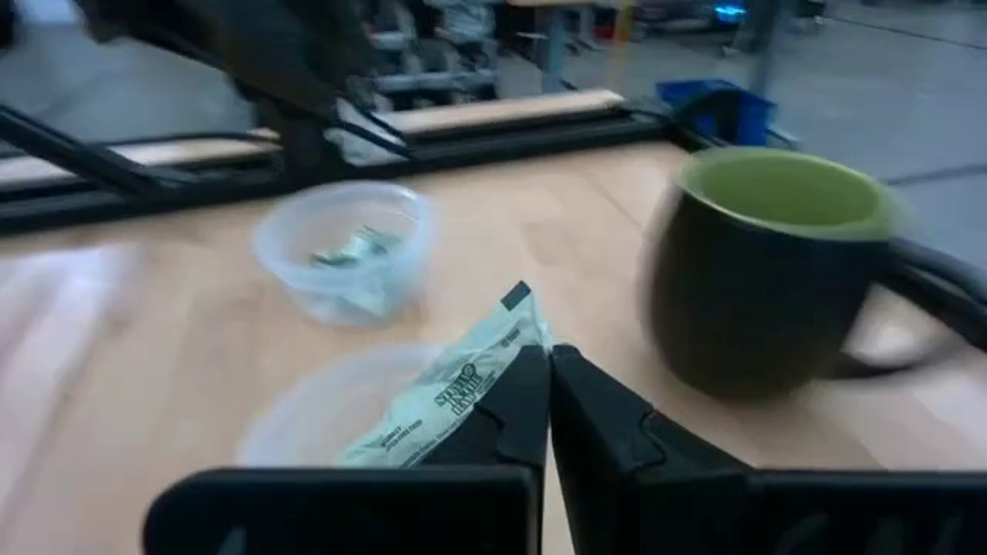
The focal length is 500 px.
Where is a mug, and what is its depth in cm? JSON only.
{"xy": [779, 245], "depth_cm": 19.0}
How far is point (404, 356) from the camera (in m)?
0.217
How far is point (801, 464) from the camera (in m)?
0.225
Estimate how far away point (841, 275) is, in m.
0.192
